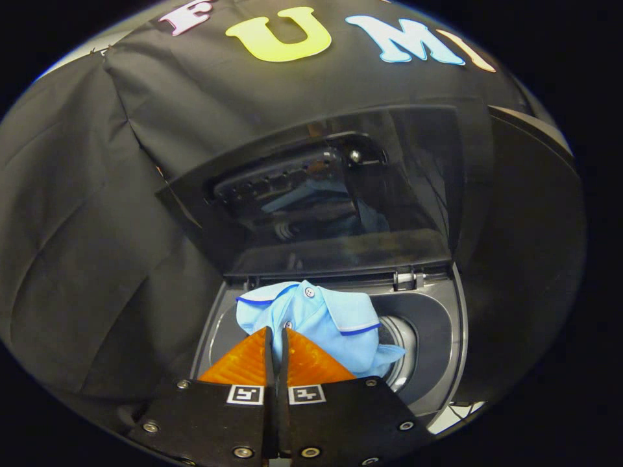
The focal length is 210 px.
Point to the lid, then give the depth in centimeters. x=314, y=194, 23 centimetres
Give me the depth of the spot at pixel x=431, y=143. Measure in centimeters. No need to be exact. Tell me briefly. The z-distance from the camera to the spot at pixel x=431, y=143 is 16 centimetres.
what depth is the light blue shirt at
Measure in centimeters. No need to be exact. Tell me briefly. In this image, the depth of the light blue shirt is roughly 14 centimetres.
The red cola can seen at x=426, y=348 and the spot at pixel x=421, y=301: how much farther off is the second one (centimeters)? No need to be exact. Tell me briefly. I'd need a view that shows the red cola can, and this one doesn't.
